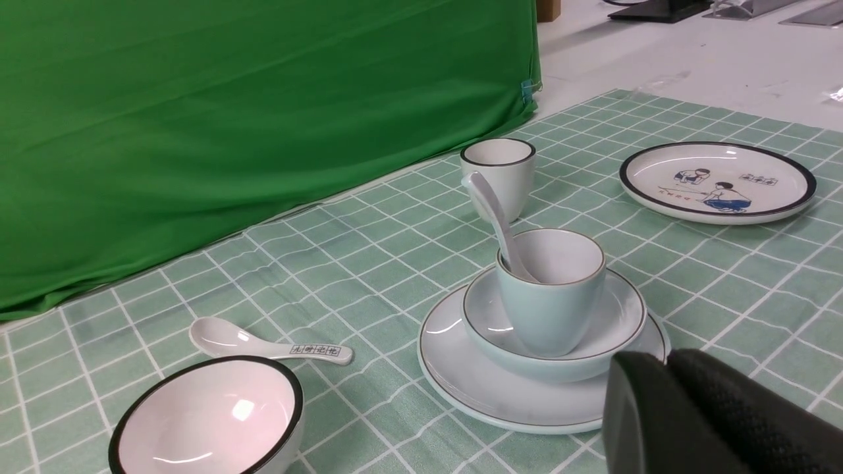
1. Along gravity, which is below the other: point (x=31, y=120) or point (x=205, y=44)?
point (x=31, y=120)
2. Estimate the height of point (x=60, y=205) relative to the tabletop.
87 millimetres
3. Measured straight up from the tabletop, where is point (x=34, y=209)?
92 millimetres
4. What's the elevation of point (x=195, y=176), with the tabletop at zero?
74 millimetres
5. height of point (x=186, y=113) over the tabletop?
139 millimetres
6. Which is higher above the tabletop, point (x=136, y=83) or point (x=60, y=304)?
point (x=136, y=83)
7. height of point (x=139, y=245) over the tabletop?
23 millimetres
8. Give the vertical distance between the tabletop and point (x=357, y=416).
0 millimetres
